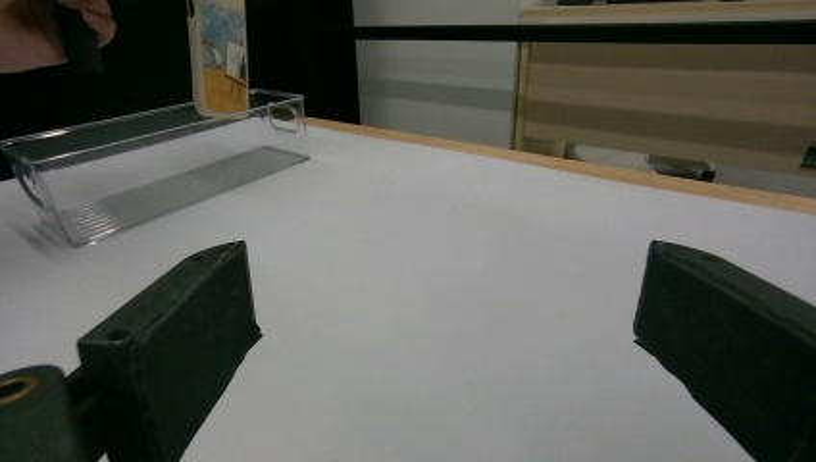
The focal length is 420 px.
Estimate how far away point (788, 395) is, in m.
0.064
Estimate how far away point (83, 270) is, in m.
0.304
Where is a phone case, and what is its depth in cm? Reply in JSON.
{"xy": [216, 20], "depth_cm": 42.0}
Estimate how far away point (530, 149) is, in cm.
161.1
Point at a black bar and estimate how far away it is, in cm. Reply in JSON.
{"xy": [774, 33], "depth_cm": 81.6}
